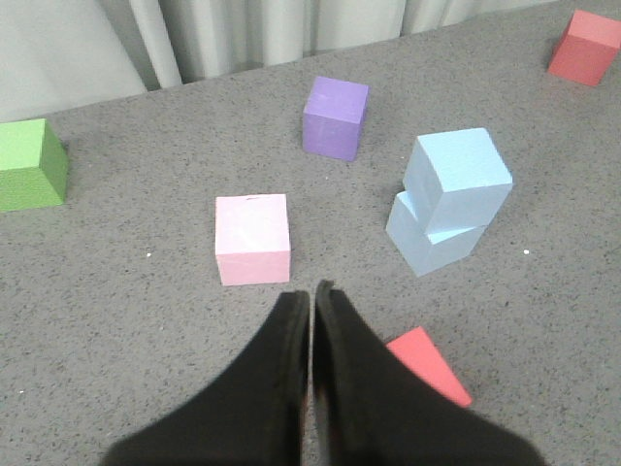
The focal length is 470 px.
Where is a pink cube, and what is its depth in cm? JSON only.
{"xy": [253, 247], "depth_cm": 39.5}
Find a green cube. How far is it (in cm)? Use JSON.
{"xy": [33, 157], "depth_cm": 44.0}
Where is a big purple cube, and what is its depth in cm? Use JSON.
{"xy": [335, 107], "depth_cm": 49.4}
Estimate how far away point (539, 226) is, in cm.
49.1
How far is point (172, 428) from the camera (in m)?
0.062
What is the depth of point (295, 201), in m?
0.498
